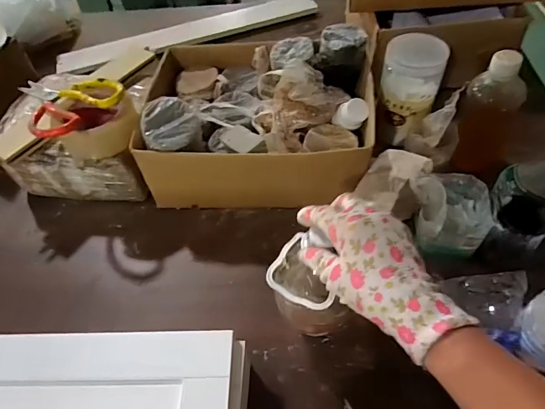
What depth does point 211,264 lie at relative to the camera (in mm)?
531

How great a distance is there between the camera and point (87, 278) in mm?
516

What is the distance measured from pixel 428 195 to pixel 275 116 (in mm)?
227

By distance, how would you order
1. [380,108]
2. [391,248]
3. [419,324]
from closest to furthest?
[419,324] → [391,248] → [380,108]

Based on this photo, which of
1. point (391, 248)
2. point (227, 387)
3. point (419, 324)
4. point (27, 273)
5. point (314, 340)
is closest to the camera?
point (419, 324)

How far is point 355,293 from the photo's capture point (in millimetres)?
297

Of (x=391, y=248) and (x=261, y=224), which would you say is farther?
(x=261, y=224)

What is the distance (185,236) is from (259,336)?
0.601 feet

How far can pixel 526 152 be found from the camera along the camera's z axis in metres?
0.628

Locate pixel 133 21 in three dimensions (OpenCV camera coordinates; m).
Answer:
(-0.699, -0.920, 1.977)

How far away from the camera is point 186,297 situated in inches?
19.77

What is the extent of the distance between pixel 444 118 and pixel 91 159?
0.467 meters

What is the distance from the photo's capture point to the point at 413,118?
57.9 centimetres

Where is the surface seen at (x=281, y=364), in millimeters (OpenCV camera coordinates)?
(10, 181, 445)

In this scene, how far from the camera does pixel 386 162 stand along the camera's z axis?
488 mm

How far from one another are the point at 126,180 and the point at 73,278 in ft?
0.486

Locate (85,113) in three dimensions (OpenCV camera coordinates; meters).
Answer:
(-0.261, -0.127, 0.548)

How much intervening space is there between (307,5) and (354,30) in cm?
35.0

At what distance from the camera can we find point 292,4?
86.0 cm

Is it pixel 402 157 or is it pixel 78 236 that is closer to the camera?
pixel 402 157

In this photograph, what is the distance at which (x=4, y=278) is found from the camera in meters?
0.512

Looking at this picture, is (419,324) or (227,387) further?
(227,387)

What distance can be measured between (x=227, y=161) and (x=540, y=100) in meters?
0.519
